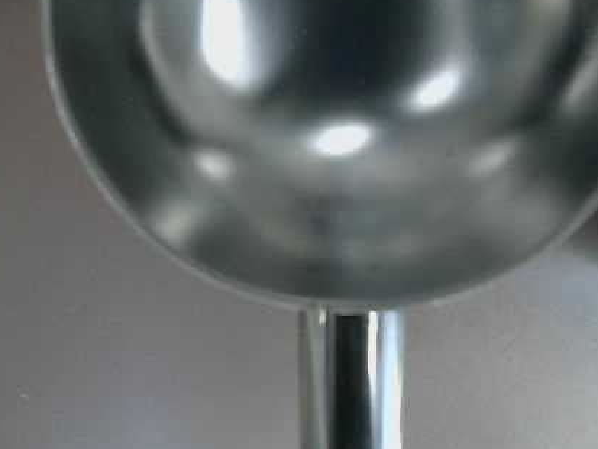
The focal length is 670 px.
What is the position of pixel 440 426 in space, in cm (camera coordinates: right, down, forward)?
(10.3, 14.7, 48.7)

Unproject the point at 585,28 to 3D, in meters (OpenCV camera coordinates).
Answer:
(0.053, -0.036, 0.126)

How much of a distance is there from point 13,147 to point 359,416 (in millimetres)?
255

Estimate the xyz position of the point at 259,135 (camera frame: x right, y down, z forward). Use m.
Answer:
(-0.007, -0.015, 0.111)

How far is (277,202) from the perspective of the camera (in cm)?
11.1

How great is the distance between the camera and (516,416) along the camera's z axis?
490 mm

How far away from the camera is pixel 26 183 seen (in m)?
0.318

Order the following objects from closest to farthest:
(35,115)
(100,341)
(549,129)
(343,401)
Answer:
(343,401)
(549,129)
(35,115)
(100,341)

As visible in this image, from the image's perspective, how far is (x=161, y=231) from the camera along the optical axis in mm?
122

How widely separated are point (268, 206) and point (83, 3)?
51 millimetres

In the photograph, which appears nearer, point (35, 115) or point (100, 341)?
point (35, 115)

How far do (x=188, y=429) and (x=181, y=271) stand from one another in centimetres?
14.5

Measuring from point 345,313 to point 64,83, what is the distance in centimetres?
7.1

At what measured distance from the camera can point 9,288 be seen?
0.357 m

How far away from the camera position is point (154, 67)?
0.116m

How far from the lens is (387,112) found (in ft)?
0.364

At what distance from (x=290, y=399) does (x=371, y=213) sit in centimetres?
35.6

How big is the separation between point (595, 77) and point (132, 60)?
8.7cm

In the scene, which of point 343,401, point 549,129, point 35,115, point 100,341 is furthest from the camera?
point 100,341

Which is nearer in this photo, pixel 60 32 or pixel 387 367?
pixel 387 367

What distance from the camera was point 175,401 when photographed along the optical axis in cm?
43.3

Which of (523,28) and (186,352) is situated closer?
(523,28)

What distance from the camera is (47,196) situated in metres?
0.324
